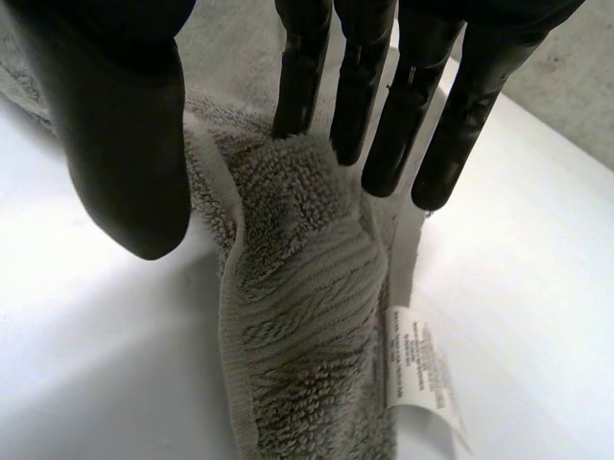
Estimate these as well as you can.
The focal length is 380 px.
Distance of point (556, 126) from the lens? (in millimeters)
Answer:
592 millimeters
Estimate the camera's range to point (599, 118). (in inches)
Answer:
21.9 inches
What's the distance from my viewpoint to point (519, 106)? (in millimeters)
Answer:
604 millimeters
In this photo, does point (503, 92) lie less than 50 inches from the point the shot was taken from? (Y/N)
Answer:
Y
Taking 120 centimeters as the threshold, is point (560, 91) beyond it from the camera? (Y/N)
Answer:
N
